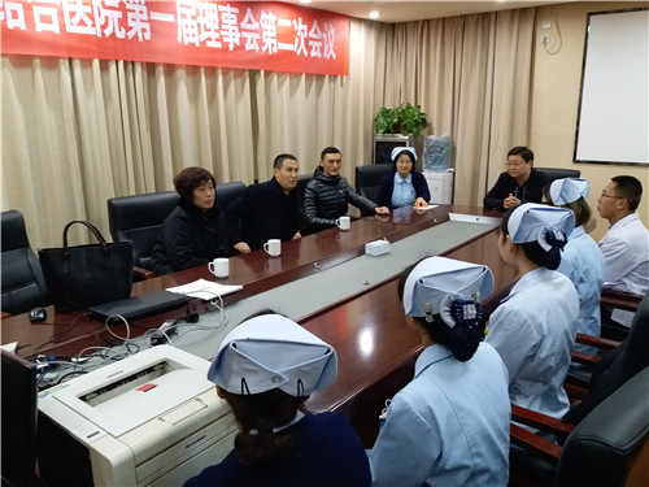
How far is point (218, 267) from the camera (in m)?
2.66
